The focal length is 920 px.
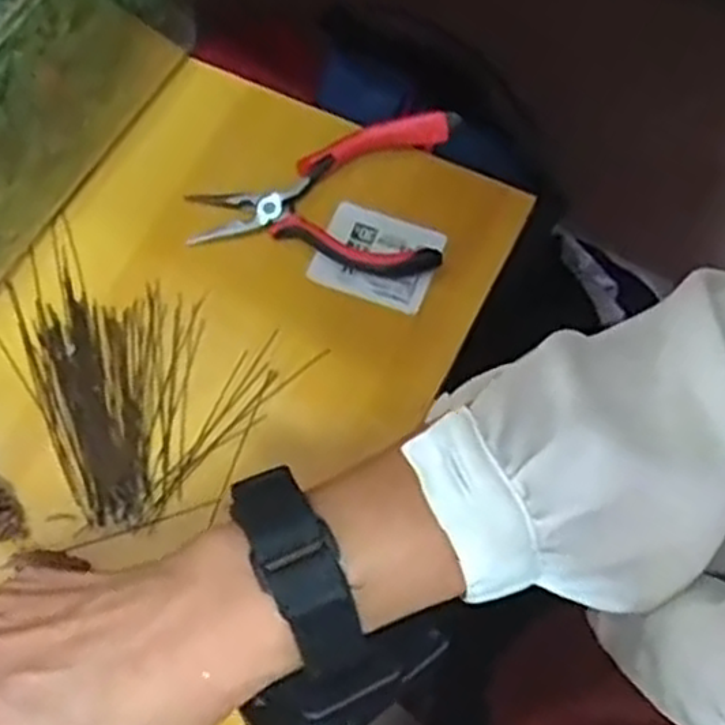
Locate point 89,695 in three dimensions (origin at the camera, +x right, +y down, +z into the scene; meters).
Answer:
(-0.079, 0.097, 0.263)

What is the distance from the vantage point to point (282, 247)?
18.48 inches

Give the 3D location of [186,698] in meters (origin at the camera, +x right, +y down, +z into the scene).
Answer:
(-0.052, 0.099, 0.266)

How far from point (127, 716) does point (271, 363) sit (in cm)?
21.0

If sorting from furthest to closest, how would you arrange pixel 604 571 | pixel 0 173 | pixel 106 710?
pixel 0 173
pixel 604 571
pixel 106 710

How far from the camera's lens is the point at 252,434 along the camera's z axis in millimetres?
432

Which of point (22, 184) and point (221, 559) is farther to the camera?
point (22, 184)

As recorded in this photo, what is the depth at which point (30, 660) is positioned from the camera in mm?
268

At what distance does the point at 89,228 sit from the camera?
1.560ft

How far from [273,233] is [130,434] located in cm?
12.4

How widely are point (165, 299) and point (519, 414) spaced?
0.232 m

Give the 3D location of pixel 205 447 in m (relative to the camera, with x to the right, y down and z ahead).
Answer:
(-0.074, 0.040, 0.428)

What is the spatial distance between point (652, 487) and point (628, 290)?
2.468 feet

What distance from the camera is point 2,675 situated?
0.872 ft

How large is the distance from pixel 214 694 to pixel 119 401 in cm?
20.1

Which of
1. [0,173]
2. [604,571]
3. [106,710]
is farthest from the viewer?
[0,173]

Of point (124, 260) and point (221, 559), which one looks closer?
point (221, 559)

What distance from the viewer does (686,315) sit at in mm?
299

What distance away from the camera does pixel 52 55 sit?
410 mm

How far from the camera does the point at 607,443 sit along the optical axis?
0.907 feet

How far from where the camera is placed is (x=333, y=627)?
0.290 m

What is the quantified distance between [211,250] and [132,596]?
227 millimetres

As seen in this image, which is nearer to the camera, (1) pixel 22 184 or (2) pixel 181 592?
(2) pixel 181 592
